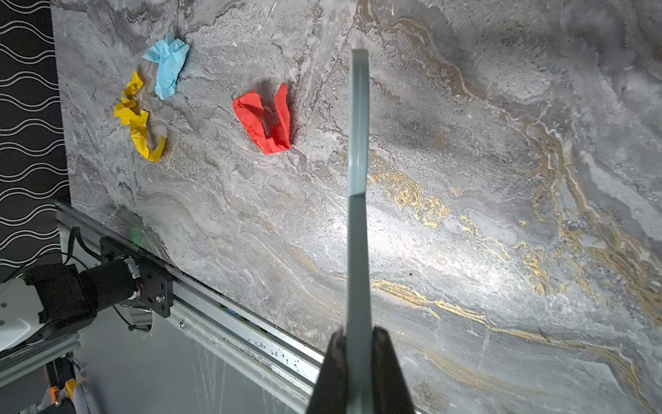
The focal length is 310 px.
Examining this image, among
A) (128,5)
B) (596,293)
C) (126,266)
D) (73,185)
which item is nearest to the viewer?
(596,293)

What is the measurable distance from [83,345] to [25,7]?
65.2cm

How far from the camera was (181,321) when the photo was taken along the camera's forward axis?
1.655 ft

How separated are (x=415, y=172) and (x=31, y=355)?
34.72 inches

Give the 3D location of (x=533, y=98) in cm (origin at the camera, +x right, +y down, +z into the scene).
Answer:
(14.1, -7.1, 19.5)

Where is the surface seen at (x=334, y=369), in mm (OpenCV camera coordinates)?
(1, 37, 80)

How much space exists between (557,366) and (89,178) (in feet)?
2.397

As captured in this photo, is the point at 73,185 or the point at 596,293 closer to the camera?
the point at 596,293

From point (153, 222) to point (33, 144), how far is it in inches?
14.40

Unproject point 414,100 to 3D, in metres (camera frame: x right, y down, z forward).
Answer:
(0.069, -0.083, 0.242)

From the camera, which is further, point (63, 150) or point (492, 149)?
point (63, 150)

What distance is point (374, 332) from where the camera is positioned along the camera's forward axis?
0.300ft

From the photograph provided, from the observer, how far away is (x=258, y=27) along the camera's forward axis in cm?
31.4

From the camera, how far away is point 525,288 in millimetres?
228

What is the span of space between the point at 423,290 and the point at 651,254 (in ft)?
0.522

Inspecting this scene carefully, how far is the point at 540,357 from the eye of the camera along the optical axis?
9.20 inches

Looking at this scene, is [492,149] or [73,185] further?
[73,185]

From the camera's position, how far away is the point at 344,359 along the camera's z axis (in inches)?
3.31

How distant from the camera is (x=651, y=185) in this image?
0.173 metres

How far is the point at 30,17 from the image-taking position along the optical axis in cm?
58.5

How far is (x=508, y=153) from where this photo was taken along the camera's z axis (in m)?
0.213

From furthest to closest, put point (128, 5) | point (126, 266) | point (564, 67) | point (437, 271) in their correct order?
point (126, 266) → point (128, 5) → point (437, 271) → point (564, 67)

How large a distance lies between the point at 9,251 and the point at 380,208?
774 mm
